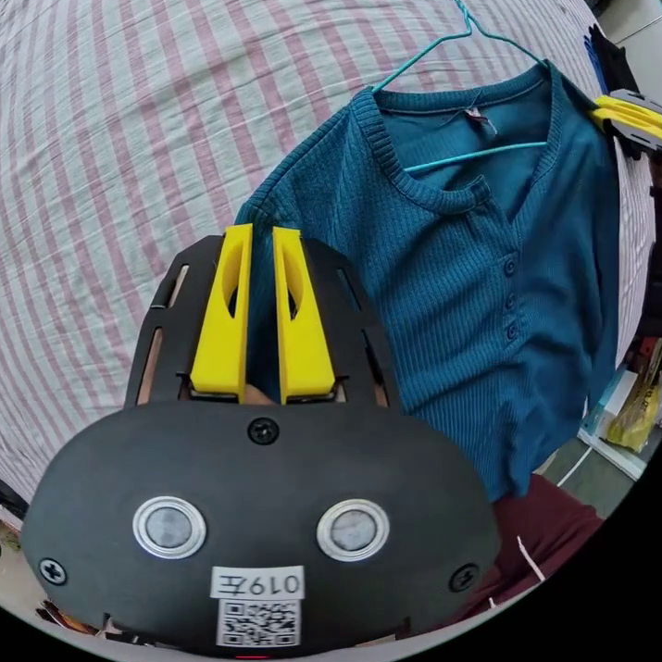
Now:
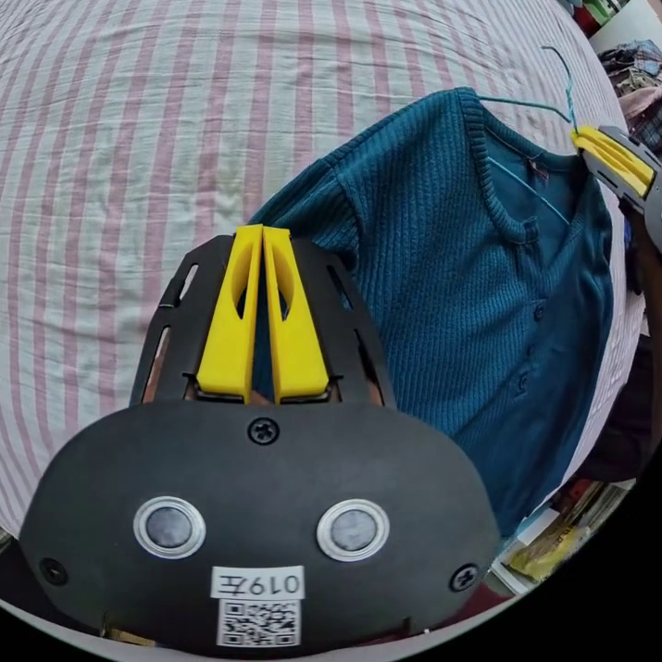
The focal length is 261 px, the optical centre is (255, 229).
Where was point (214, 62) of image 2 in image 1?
[115, 156]
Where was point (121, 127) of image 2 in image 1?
[76, 249]
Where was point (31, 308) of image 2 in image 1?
[88, 400]
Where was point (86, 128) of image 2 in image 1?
[52, 258]
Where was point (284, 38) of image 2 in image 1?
[162, 97]
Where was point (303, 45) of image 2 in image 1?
[182, 95]
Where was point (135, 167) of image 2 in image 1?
[103, 276]
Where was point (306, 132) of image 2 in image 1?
[217, 186]
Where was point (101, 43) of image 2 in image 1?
[23, 177]
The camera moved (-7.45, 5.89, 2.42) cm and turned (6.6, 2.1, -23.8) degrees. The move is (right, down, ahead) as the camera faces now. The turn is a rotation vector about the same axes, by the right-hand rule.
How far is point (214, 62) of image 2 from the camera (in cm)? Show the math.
Same point in image 1: (115, 156)
Lens distortion: too large to triangulate
Estimated depth ≈ 21.8 cm
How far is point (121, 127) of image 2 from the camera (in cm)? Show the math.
Same point in image 1: (76, 249)
Lens distortion: too large to triangulate
Estimated depth ≈ 21.0 cm
